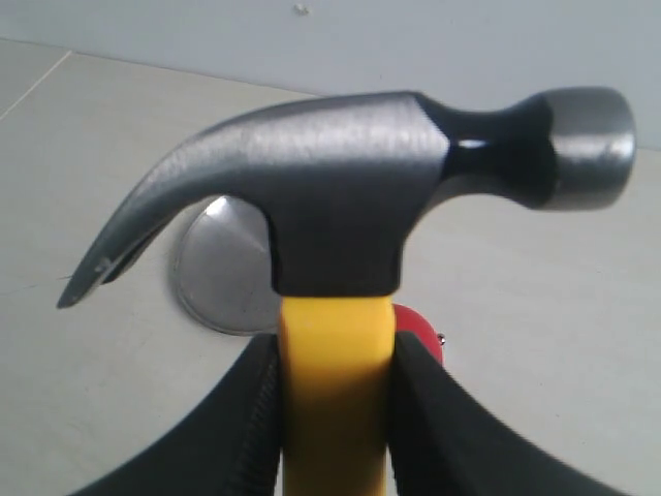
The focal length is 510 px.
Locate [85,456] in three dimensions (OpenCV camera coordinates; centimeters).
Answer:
(-23.0, 21.5, 48.4)

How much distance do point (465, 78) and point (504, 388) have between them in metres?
0.35

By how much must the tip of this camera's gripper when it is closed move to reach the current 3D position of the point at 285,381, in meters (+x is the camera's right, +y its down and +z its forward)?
(-0.011, -0.002, -0.014)

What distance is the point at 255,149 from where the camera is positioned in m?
0.09

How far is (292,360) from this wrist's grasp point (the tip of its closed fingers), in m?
0.02

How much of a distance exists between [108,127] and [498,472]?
0.85 meters

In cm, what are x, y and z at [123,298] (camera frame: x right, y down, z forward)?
(-23.7, 8.0, 59.0)

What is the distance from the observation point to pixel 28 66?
38.63 inches

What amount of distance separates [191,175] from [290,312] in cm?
3.3

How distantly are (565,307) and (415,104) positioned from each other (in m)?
0.43

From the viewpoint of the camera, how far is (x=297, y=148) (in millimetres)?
92

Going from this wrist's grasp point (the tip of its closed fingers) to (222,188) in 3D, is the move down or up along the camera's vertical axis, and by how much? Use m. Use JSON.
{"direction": "up", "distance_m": 0.041}

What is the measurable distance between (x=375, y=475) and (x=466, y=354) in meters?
0.37

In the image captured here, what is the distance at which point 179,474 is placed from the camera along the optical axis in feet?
0.21

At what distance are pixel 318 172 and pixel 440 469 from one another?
51mm

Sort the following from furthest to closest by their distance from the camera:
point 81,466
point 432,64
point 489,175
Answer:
point 432,64 → point 81,466 → point 489,175

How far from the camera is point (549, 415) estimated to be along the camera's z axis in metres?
0.41

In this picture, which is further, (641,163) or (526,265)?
(641,163)

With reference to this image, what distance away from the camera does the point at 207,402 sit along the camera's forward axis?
85 mm

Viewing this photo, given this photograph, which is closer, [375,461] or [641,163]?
[375,461]

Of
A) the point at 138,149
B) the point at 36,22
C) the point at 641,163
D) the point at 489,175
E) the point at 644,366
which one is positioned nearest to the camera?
the point at 489,175

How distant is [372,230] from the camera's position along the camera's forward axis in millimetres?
96

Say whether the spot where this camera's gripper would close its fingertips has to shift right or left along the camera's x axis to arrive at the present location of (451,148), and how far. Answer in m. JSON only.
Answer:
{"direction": "right", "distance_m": 0.020}

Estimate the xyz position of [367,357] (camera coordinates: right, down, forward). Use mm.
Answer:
(8, 26, 103)

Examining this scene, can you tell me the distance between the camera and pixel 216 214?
0.62 m

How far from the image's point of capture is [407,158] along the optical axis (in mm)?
91

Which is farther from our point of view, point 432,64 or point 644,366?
point 432,64
